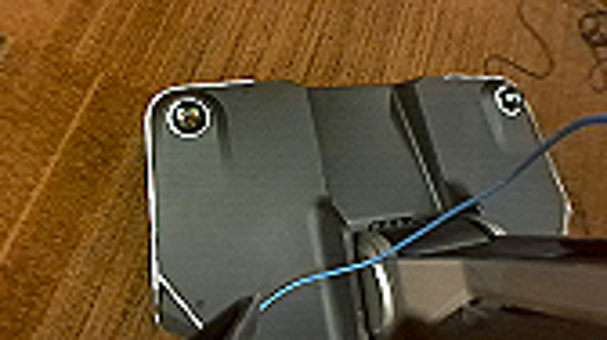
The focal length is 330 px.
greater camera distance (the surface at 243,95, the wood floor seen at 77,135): the wood floor seen at 77,135
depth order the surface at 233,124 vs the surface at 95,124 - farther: the surface at 95,124
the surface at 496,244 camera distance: 0.33 m
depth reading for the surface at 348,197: 0.48 m
